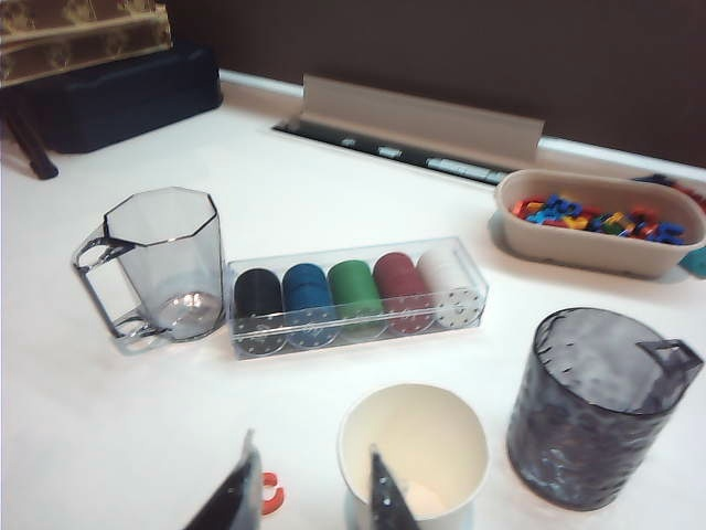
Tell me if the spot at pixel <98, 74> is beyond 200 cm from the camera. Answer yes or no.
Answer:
No.
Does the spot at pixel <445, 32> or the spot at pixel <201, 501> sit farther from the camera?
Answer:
The spot at pixel <445, 32>.
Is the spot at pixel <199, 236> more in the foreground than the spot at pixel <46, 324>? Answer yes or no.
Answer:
Yes.
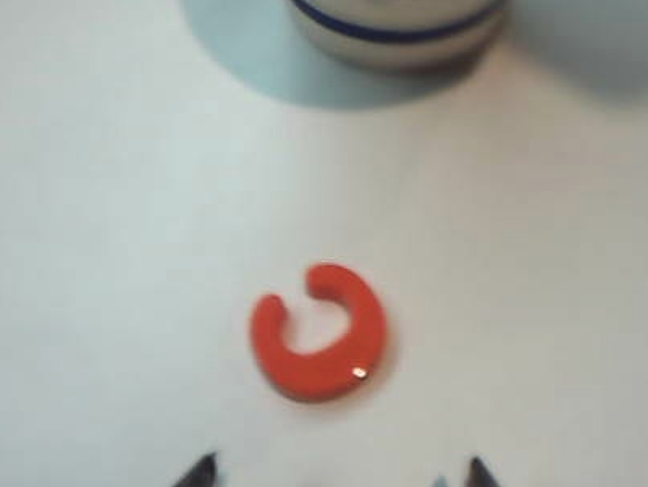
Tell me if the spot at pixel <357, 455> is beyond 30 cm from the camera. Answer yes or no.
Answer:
No.
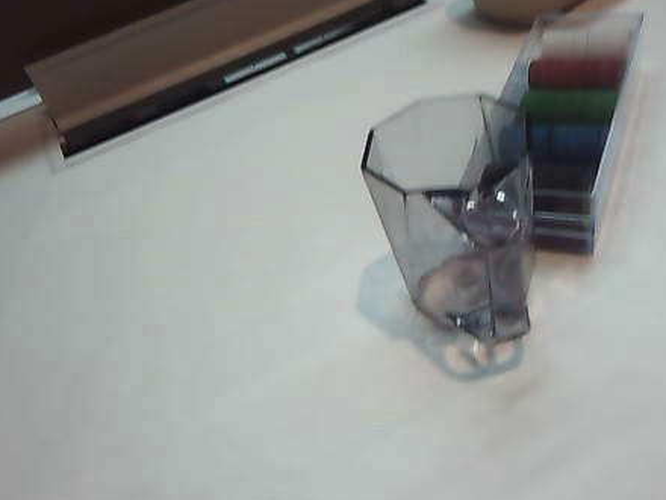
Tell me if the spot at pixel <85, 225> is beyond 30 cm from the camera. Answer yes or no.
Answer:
Yes.
